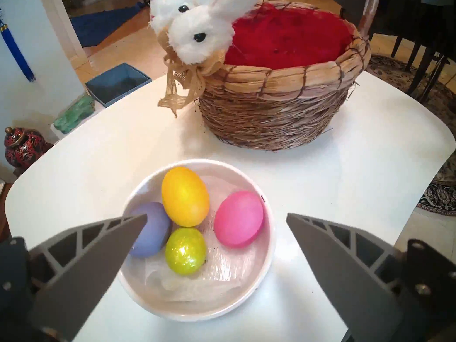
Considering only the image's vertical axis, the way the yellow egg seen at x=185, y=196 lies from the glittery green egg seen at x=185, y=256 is up.
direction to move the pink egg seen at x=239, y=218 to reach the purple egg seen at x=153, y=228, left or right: left
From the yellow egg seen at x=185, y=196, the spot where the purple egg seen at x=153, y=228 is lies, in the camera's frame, 1.0 in to the left, 1.0 in down and 0.2 in back.
